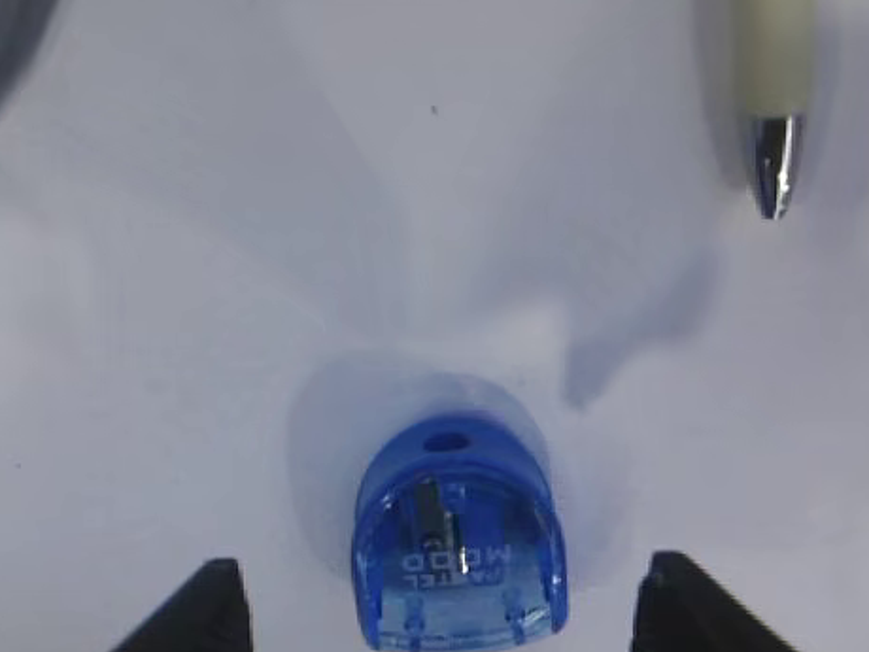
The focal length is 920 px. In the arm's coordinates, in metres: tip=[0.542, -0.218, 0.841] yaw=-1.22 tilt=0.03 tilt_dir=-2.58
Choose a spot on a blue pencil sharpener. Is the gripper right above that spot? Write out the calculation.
Blue pencil sharpener: pixel (456, 535)
Going straight down, the gripper lands at: (433, 464)
Offset right in the picture ≈ 0.004 m
Offset up in the picture ≈ -0.012 m
Picture right, in the arm's axes = (cos(yaw), sin(yaw)) = (cos(-1.22), sin(-1.22)) = (0.344, -0.939)
Picture up, in the arm's axes = (-sin(yaw), cos(yaw)) = (0.939, 0.344)
Move = offset right · picture right + offset up · picture up = 0.004 · (0.344, -0.939) + (-0.012) · (0.939, 0.344) = (-0.010, -0.008) m
Target = tip + move = (0.542, -0.218) + (-0.010, -0.008) = (0.532, -0.226) m
Length of the move = √((-0.010)² + (-0.008)²) = 0.013 m
Lined up (within 0.02 m)? 0.013 < 0.02, so yes
